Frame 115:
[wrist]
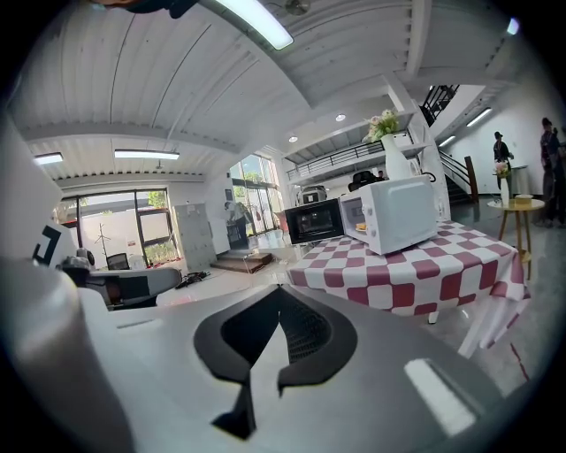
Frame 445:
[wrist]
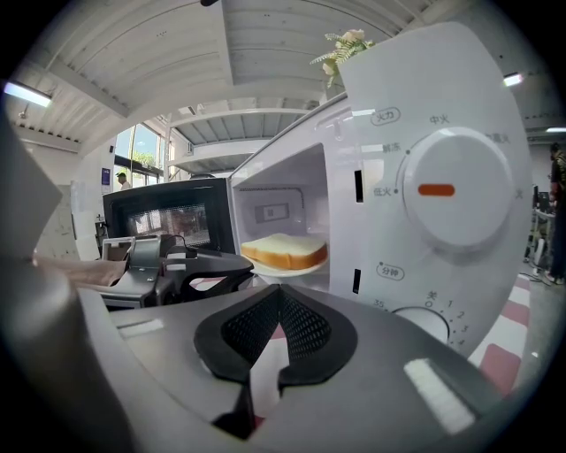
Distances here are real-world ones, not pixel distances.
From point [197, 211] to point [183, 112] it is 6.27 m.
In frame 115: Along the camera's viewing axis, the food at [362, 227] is 0.59 m out.
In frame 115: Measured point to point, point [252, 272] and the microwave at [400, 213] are 2.58 m apart.
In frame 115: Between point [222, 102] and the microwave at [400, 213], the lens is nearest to the microwave at [400, 213].
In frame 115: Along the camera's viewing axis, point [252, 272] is 2.52 m out.
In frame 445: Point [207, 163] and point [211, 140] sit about 0.56 m from each other.
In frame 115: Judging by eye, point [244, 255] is 3.26 m from the camera.
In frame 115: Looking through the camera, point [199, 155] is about 2.82 m away.
